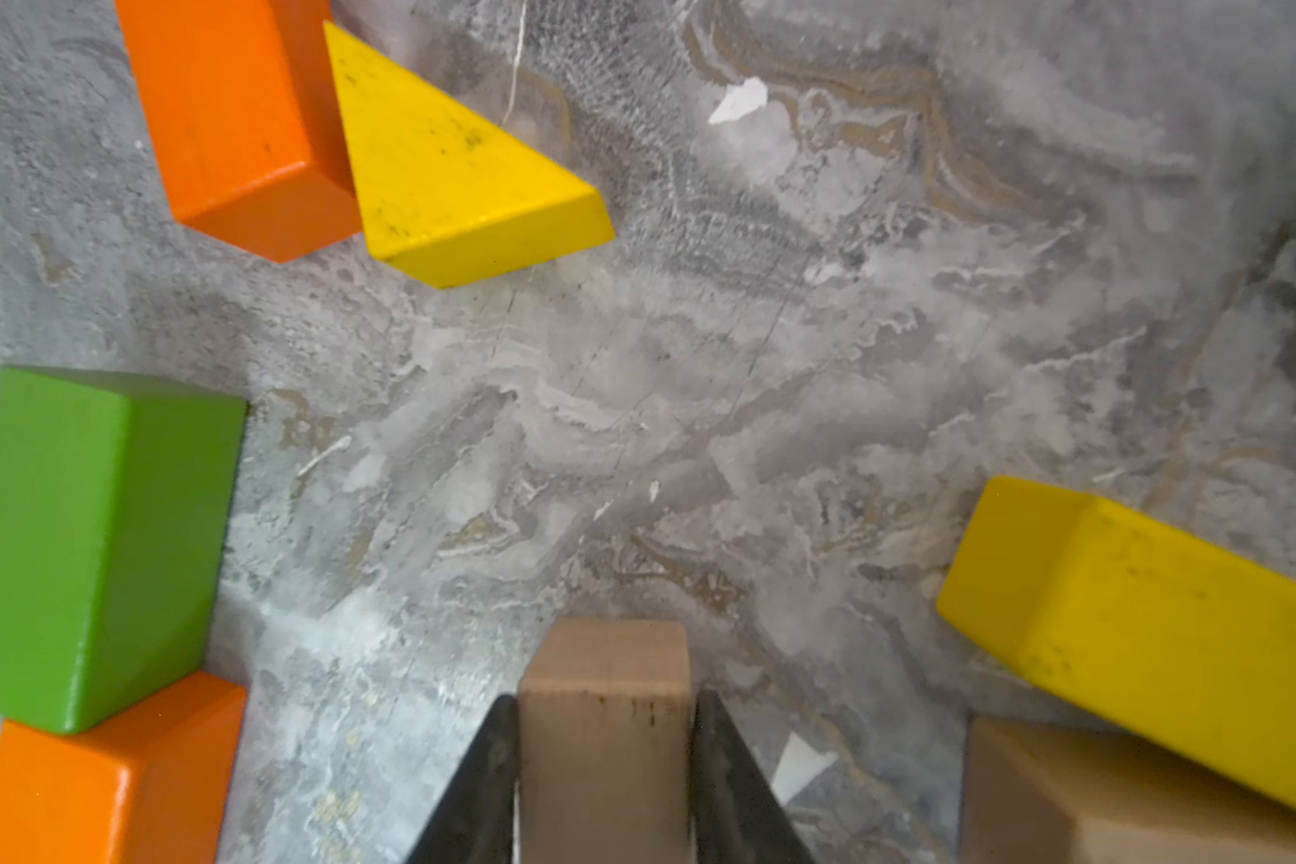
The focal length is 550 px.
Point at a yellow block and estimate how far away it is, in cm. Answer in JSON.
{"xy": [1111, 639], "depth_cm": 8.3}
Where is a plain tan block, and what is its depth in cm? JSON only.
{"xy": [606, 684], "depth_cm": 8.1}
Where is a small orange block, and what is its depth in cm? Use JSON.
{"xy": [107, 800], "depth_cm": 10.2}
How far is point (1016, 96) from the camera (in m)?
0.111
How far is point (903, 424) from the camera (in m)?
0.113
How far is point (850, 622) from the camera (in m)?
0.114
